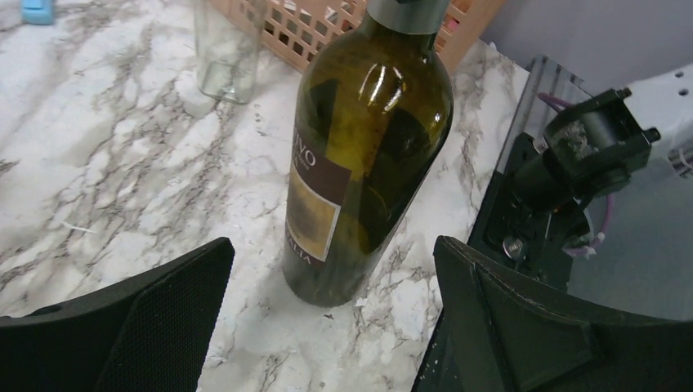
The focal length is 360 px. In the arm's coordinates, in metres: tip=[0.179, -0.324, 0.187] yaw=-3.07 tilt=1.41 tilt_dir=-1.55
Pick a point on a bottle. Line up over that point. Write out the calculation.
Bottle: pixel (373, 106)
Going straight down, the gripper lands at: (277, 324)
Gap right in the picture ≈ 0.004 m
Gap up in the picture ≈ 0.042 m
Picture right, in the arm's axes = (cos(yaw), sin(yaw)) = (cos(-3.07), sin(-3.07)) = (-0.997, -0.072)
Picture up, in the arm's axes = (-sin(yaw), cos(yaw)) = (0.072, -0.997)
Move = gap right × picture right + gap up × picture up = 0.004 × (-0.997, -0.072) + 0.042 × (0.072, -0.997) = (-0.001, -0.042) m
Target = tip + move = (0.179, -0.324) + (-0.001, -0.042) = (0.178, -0.366) m
Distance to move = √((-0.001)² + (-0.042)²) = 0.042 m
Lined up to begin with (within 0.02 m)? 0.042 ≥ 0.02, so no
